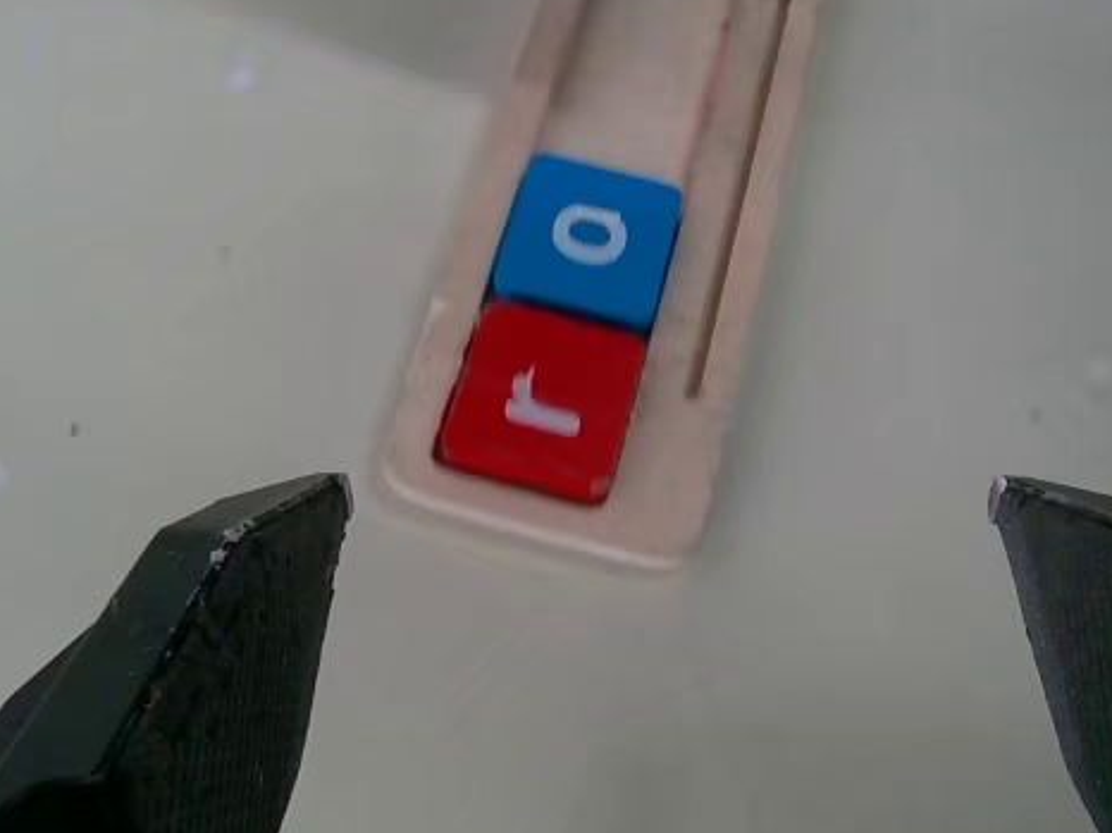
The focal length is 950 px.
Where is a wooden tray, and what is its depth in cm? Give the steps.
Pixel: (664, 60)
Edge pixels: (480, 162), (770, 232)
Size in pixels = sqrt((770 - 480)^2 + (232 - 162)^2) = 298 px
Actual size ≈ 5.9 cm
Depth = focal length * actual size / size in pixels = 950 * 5.9 / 298 = 18.8 cm
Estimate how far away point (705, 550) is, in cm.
16.6
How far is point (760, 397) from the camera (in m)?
0.177
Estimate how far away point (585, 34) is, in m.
0.201
